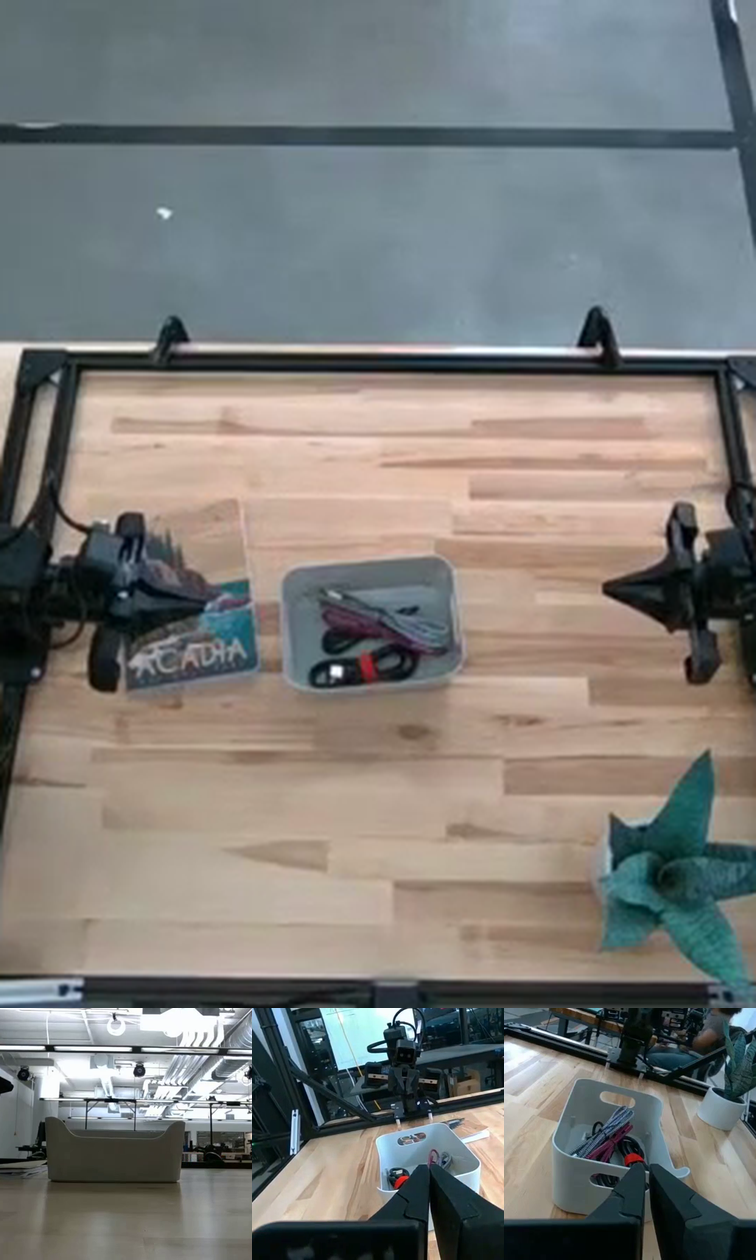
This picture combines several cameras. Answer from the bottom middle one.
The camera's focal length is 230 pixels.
distance from the tray seen at <424, 1155> to point <263, 1044>: 3112 mm
point <332, 1207> vs point <416, 1117> closest: point <332, 1207>
point <325, 1043> camera range: 3389 mm
more remote of the tray seen at <424, 1155> and point <263, 1044>: point <263, 1044>
real distance point <416, 1117> to point <332, 1207>: 429 mm
nearer of point <343, 1205> and point <311, 1147>: point <343, 1205>
real distance point <311, 1147> to point <492, 1171>: 535 mm
depth to point <492, 1171>: 386 mm
